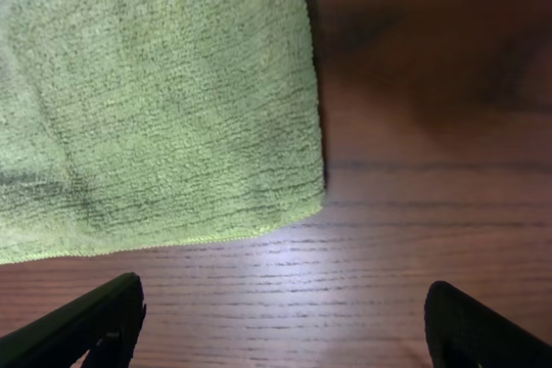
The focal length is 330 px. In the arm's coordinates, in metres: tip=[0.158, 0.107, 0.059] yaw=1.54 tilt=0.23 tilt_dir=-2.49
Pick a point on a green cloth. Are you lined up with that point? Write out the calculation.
Green cloth: pixel (139, 129)
Spot straight below the gripper: (304, 218)
Gap right in the image ~ -0.082 m
Gap up in the image ~ 0.041 m
Image right, in the arm's axes = (cos(yaw), sin(yaw)) = (cos(1.54), sin(1.54)) = (0.031, 1.000)
Image up, in the arm's axes = (-sin(yaw), cos(yaw)) = (-1.000, 0.031)
Move = gap right * image right + gap up * image up = -0.082 * (0.031, 1.000) + 0.041 * (-1.000, 0.031) = (-0.044, -0.081) m
Target = tip + move = (0.158, 0.107) + (-0.044, -0.081) = (0.114, 0.026) m
Length of the move = sqrt((-0.044)**2 + (-0.081)**2) = 0.092 m
Lined up (within 0.02 m)? 0.092 >= 0.02, so no
